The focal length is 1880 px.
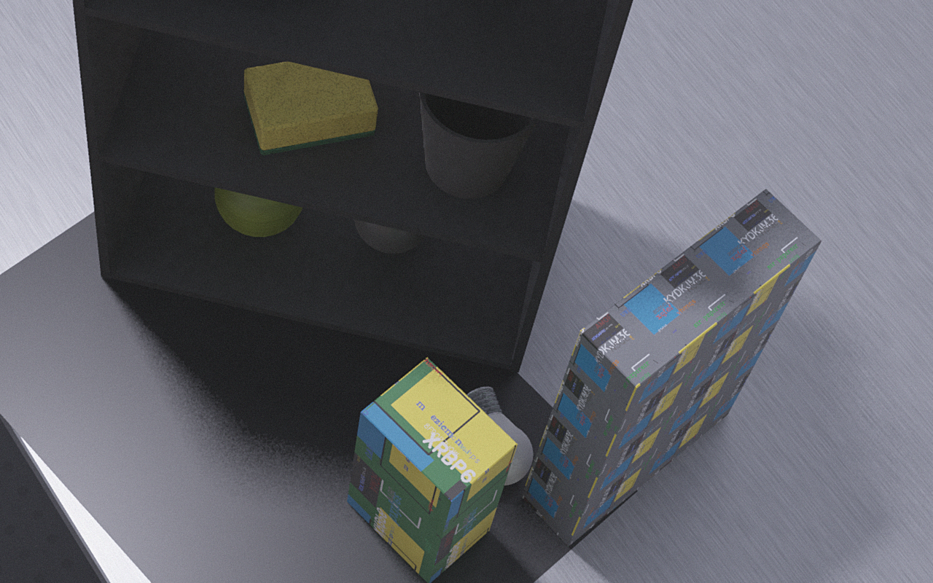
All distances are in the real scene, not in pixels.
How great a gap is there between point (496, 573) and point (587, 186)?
1.237 feet

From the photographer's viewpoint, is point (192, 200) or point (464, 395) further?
point (192, 200)

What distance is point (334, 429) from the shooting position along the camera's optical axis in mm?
1521

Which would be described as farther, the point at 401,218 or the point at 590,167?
the point at 590,167

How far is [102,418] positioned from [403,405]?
286 mm

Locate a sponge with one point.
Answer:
(306,106)

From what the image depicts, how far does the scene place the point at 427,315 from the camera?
1574 millimetres

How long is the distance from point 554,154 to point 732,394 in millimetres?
247

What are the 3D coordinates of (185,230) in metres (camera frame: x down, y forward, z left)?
(-0.051, 1.587, 0.237)

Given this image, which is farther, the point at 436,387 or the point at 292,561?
the point at 292,561

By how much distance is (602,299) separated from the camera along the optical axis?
1.611 metres

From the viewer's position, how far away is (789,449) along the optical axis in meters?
1.561

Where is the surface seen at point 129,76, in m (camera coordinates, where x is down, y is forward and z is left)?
(-0.165, 1.444, 0.258)

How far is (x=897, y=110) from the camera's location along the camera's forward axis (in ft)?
5.738

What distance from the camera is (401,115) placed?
1455mm

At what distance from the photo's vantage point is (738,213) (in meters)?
1.329

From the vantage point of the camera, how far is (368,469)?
4.628 feet

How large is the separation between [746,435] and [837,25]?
0.453m
